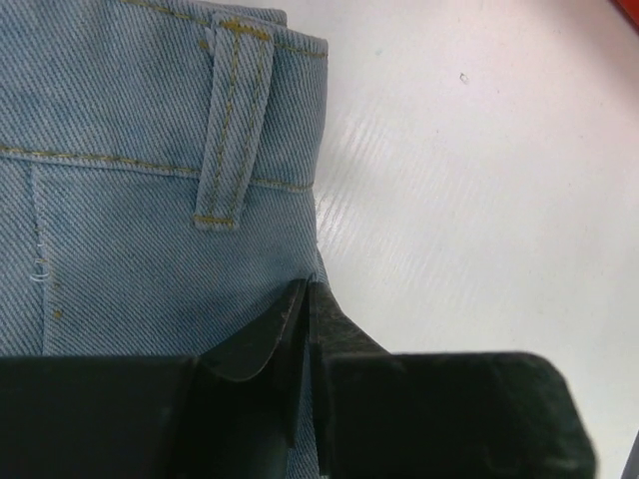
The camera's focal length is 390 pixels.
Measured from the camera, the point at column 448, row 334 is 7.2 inches away.
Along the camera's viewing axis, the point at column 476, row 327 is 7.5 inches out.
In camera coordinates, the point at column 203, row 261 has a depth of 4.7 inches.
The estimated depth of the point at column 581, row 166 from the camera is 8.2 inches.
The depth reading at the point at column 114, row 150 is 4.1 inches.
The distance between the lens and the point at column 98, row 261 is 4.2 inches.
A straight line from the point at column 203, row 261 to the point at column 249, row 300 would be 0.8 inches long.
